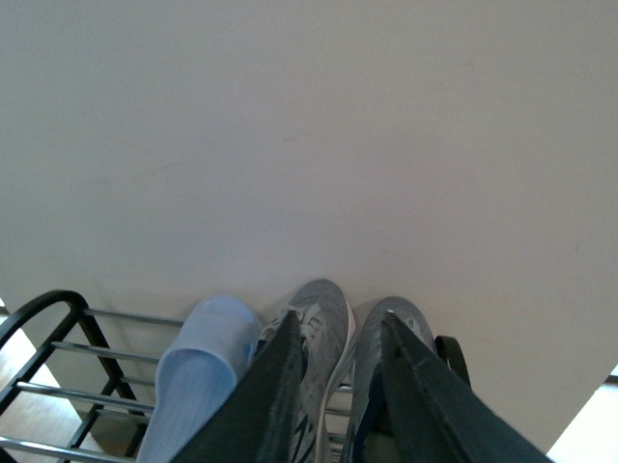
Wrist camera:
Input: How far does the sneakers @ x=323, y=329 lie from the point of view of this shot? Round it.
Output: 38 centimeters
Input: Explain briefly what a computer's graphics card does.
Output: A graphics card processes and produces the images shown on a computer's display.
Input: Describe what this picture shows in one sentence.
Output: Dark gripper fingers reach toward grey shoes beside a light blue slipper on a metal rack against a plain pale wall.
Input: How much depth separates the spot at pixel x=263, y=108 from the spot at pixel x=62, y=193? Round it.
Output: 9 centimeters
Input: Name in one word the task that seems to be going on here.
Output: Tidying
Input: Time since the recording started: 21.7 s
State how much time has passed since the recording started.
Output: 21.7 seconds
